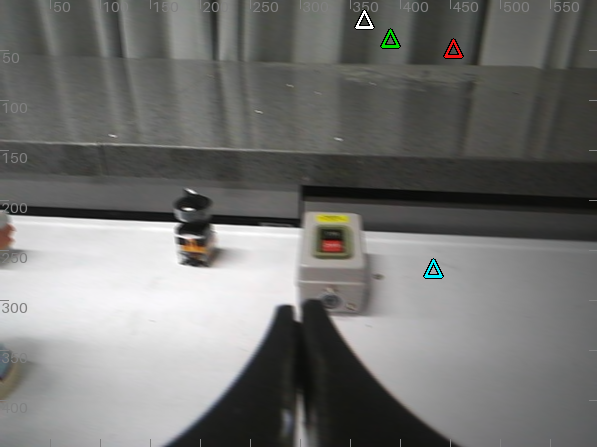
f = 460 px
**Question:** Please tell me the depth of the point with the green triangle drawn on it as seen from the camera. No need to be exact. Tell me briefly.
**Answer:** Approximately 1108mm.

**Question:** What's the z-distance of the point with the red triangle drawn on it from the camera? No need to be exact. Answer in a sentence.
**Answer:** That's 1079mm.

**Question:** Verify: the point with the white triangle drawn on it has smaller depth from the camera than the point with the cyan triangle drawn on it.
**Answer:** no

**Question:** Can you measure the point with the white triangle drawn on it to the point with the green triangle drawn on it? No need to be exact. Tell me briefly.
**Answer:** approx 78mm

